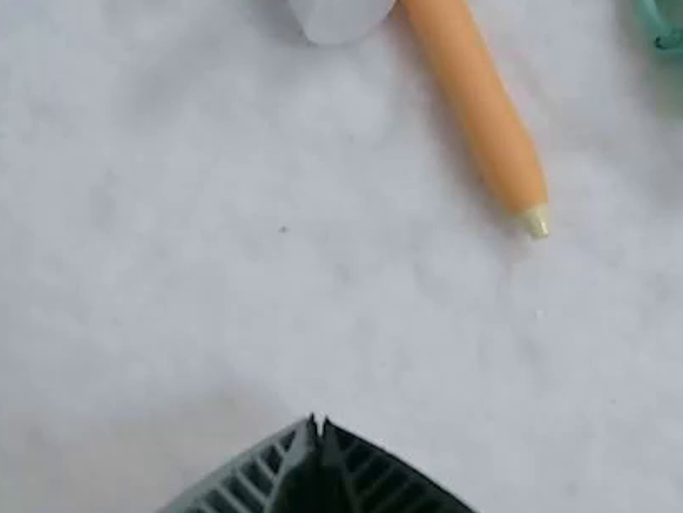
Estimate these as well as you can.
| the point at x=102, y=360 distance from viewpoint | 14.6 cm |
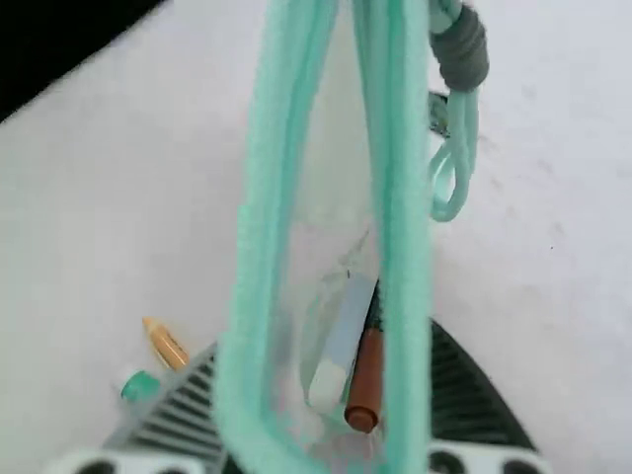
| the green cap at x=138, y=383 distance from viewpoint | 27.4 cm |
